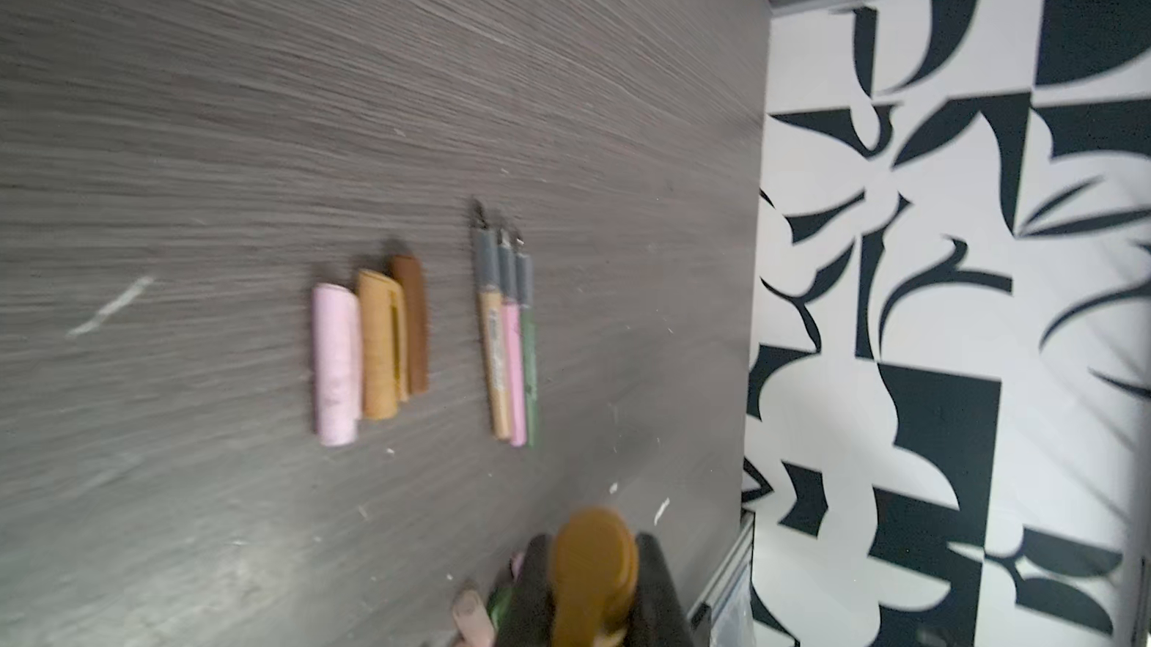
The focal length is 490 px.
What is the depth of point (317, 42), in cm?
18.5
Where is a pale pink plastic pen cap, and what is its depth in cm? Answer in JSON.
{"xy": [337, 338], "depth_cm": 18.7}
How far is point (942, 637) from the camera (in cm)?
64.7
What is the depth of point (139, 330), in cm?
14.8
